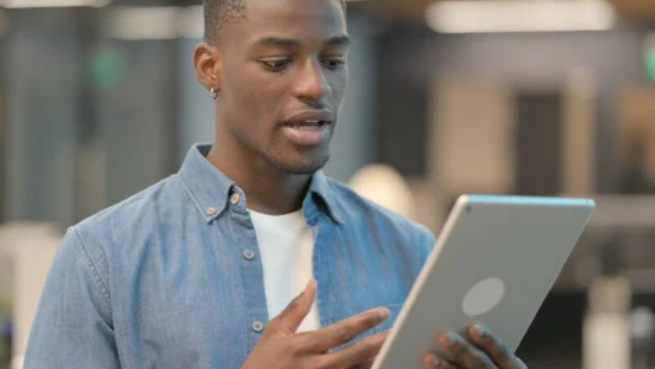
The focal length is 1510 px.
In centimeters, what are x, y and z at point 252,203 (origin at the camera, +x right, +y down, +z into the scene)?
(-9, 2, 185)

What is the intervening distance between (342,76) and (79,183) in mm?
10027

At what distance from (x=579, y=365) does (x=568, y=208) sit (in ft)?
15.3

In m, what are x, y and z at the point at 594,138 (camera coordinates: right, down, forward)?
(3.01, -0.52, 16.94)

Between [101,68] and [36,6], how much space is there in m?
0.94

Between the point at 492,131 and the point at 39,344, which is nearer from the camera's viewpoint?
the point at 39,344

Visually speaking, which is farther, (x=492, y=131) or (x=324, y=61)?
(x=492, y=131)

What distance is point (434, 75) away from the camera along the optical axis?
17.5 metres

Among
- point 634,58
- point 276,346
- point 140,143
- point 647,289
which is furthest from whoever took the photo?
point 634,58

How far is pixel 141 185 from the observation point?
1241cm

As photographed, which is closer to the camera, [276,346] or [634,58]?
[276,346]

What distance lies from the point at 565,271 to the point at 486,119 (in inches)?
316

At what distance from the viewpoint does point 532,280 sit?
5.63 ft

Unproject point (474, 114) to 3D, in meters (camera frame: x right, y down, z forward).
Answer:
(1.73, -0.82, 17.70)

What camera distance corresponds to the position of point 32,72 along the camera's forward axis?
1105cm

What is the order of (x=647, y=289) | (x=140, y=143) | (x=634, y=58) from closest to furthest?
(x=647, y=289)
(x=140, y=143)
(x=634, y=58)

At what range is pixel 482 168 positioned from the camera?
17.9 meters

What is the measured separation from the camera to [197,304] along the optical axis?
177cm

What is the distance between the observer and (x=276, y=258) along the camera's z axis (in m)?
1.85

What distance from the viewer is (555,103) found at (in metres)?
17.2

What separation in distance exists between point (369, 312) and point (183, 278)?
311mm

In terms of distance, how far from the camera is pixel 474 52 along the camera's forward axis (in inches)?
674

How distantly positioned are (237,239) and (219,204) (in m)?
0.05
